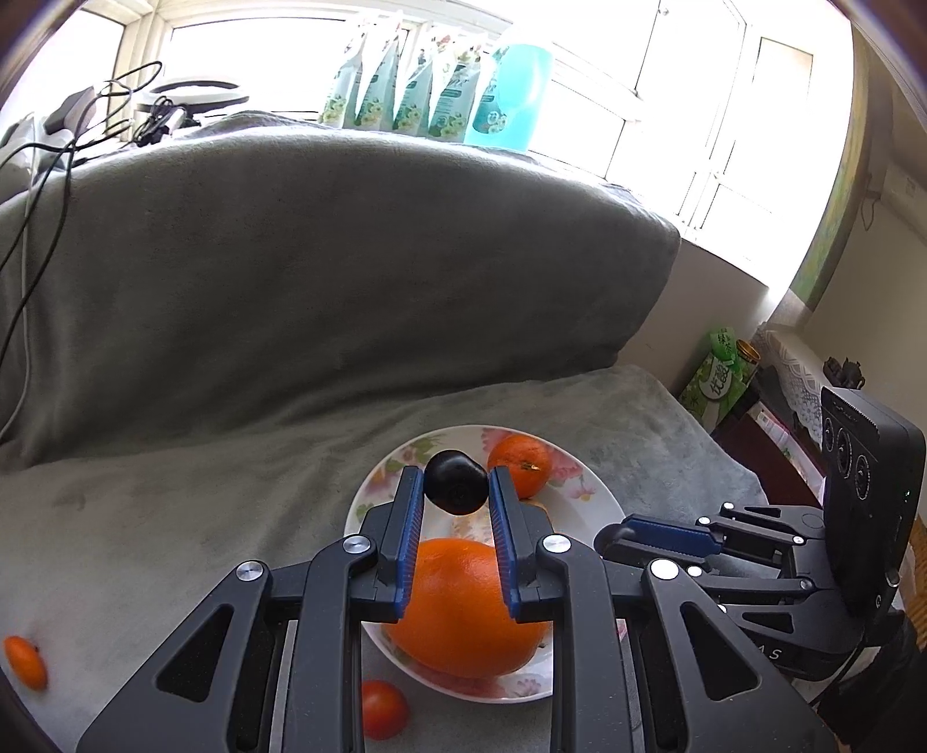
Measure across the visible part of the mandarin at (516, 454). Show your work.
Real span ≈ 4.0 cm
Opposite edges: (500, 439), (545, 483)
Span in the image = √((545 - 500)² + (483 - 439)²) = 63 px
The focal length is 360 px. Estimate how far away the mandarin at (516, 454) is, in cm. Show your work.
Distance from the camera = focal length · real span / span in the image = 360 · 4.0 / 63 = 22.9 cm
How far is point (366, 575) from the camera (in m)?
0.072
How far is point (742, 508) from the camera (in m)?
0.150
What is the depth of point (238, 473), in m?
0.197
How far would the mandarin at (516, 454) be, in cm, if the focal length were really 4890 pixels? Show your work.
Distance from the camera = focal length · real span / span in the image = 4890 · 4.0 / 63 = 310.5 cm
